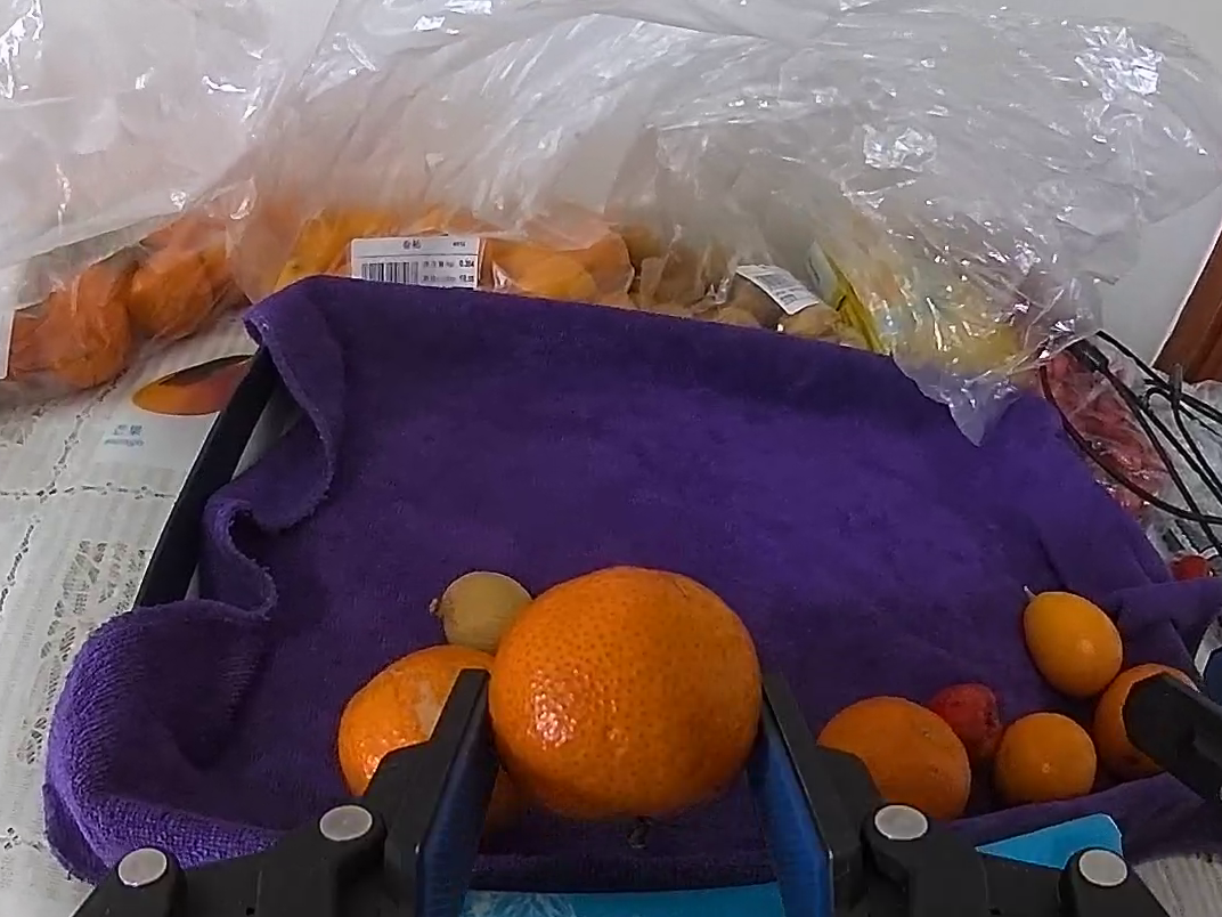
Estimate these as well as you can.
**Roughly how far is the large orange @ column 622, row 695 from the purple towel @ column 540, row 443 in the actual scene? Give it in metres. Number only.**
0.166

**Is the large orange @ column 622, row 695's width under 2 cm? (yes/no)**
No

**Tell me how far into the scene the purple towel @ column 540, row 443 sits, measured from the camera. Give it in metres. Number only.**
0.246

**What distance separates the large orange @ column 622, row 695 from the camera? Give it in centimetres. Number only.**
9.0

